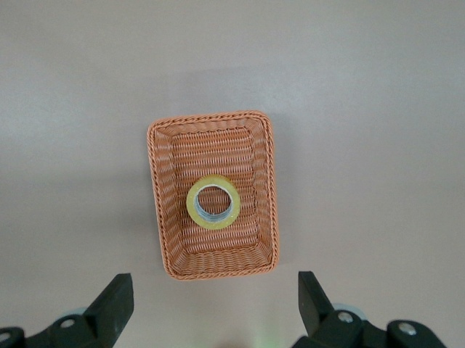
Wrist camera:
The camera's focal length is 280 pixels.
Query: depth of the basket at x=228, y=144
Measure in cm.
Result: Around 60.7 centimeters.
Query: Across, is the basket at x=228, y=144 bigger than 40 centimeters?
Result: No.
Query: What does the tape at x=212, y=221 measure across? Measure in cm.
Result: Around 10.8 centimeters.
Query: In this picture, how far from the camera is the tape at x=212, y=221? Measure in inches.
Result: Around 23.8 inches.
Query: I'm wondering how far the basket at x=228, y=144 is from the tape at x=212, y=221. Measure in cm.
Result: Around 16.9 centimeters.
